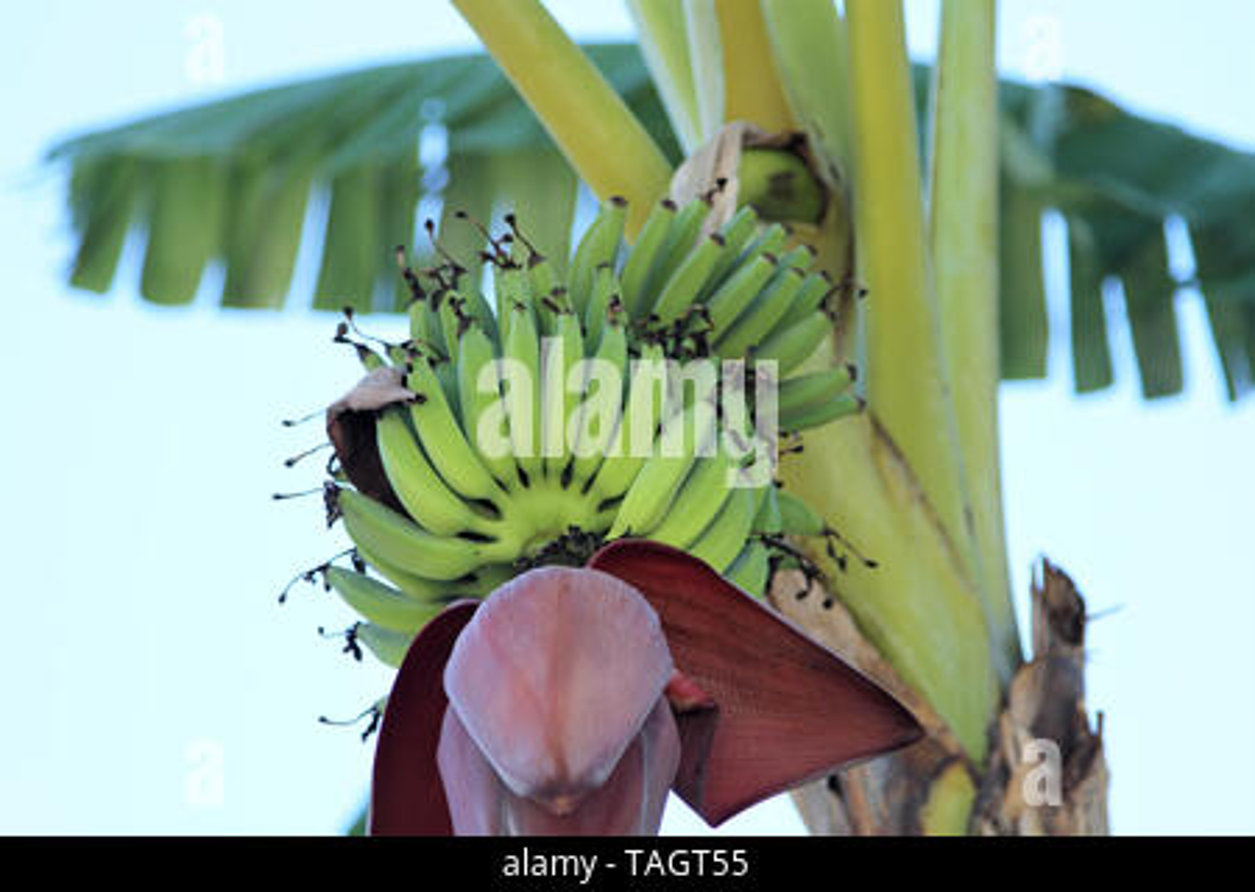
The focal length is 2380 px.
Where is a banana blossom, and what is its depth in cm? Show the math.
Location: (614, 706)
Opposite edges: (380, 734), (888, 695)
Size in pixels = √((888 − 380)² + (734 − 695)²) = 509 px
True size ≈ 29.8 cm
Depth = focal length × true size ÷ size in pixels = 2380 × 29.8 ÷ 509 = 139.3 cm
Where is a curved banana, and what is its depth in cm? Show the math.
Location: (522, 391)
Opposite edges: (517, 305), (528, 483)
Size in pixels = √((528 − 517)² + (483 − 305)²) = 178 px
True size ≈ 12.0 cm
Depth = focal length × true size ÷ size in pixels = 2380 × 12.0 ÷ 178 = 160.4 cm
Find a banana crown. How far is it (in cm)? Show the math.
Location: (581, 411)
Opposite edges: (330, 517), (832, 294)
Size in pixels = √((832 − 330)² + (517 − 294)²) = 549 px
True size ≈ 37.4 cm
Depth = focal length × true size ÷ size in pixels = 2380 × 37.4 ÷ 549 = 162.1 cm
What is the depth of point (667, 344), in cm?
167.3
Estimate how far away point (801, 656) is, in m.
1.48
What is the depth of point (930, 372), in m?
2.10
